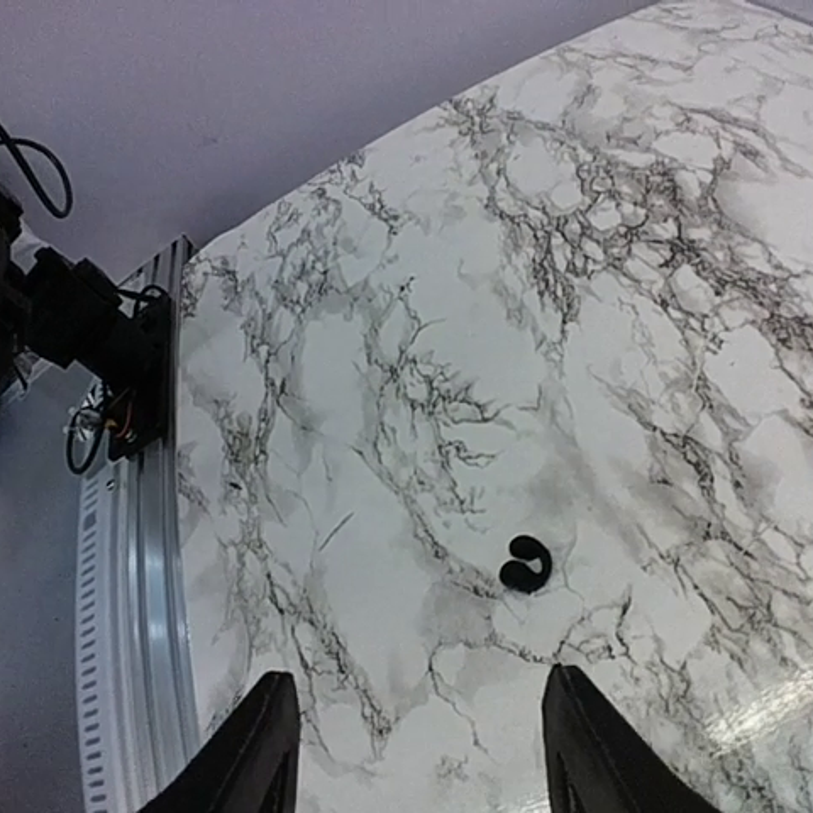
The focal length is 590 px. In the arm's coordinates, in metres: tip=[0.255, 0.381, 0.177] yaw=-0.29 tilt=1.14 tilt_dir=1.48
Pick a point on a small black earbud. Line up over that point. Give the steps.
Small black earbud: at (517, 576)
Where the gripper would land: (577, 736)
Error right in the picture: about -0.020 m
Error up in the picture: about 0.077 m
Picture right, in the arm's axes = (cos(yaw), sin(yaw)) = (cos(-0.29), sin(-0.29)) = (0.958, -0.286)
Picture up, in the arm's axes = (-sin(yaw), cos(yaw)) = (0.286, 0.958)
Move = error right * picture right + error up * picture up = -0.020 * (0.958, -0.286) + 0.077 * (0.286, 0.958) = (0.003, 0.079) m
Target = tip + move = (0.255, 0.381) + (0.003, 0.079) = (0.258, 0.460) m
Length of the move = sqrt(0.003^2 + 0.079^2) = 0.079 m
Already lined up (within 0.02 m)? 0.079 >= 0.02, so no
